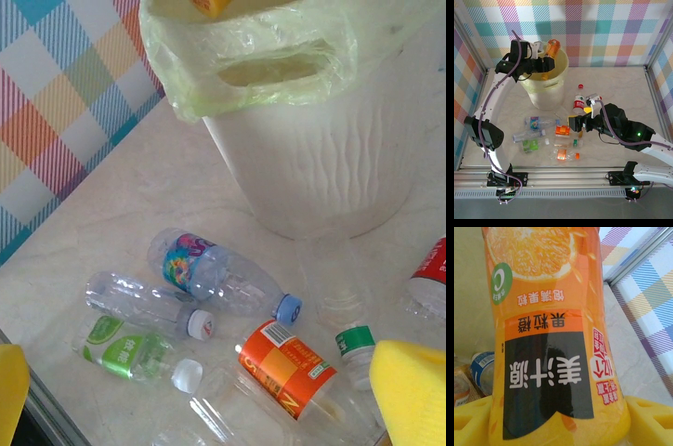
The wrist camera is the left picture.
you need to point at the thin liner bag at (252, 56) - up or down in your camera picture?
Up.

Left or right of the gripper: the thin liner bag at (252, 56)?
Right.

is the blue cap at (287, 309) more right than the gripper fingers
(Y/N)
Y.

